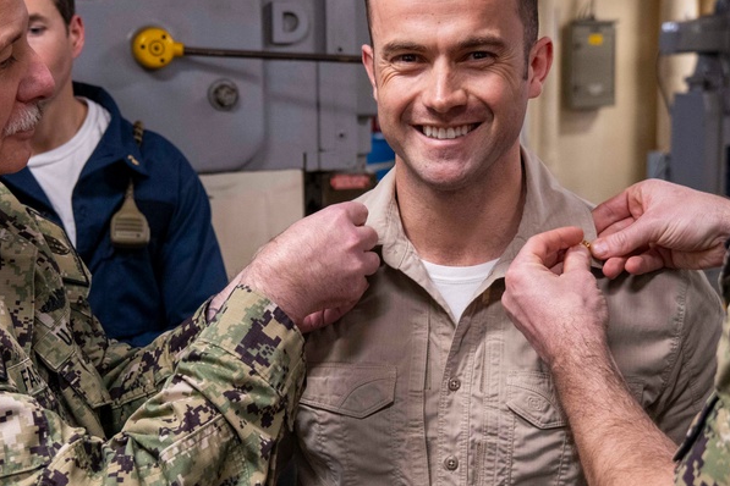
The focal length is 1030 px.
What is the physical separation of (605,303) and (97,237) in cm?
135

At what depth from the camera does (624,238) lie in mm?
1478

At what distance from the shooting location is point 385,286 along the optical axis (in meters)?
1.61

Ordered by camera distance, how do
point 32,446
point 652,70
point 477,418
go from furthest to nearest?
1. point 652,70
2. point 477,418
3. point 32,446

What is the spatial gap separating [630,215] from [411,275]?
357 mm

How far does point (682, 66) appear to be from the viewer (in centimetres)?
827

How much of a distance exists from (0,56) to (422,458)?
813mm

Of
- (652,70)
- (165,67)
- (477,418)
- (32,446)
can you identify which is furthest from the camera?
(652,70)

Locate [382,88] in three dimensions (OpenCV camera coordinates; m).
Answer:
(0.03, -0.24, 1.61)

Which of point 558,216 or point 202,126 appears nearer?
point 558,216

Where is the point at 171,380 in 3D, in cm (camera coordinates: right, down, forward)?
(-25, 18, 132)

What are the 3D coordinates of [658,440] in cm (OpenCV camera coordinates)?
(32, 22, 113)

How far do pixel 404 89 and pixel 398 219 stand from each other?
21 centimetres

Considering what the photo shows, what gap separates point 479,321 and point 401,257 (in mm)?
157

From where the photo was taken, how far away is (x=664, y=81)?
8240 millimetres

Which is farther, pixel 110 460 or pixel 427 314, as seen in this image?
pixel 427 314

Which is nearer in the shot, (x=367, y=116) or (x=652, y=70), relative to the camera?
(x=367, y=116)

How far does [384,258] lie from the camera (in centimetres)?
160

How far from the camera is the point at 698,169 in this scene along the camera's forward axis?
5.51 metres

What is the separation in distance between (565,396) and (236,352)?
41cm

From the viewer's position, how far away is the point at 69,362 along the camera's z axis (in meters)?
1.47

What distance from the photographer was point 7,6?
4.17ft

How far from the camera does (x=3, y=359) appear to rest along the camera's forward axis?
1.25 meters
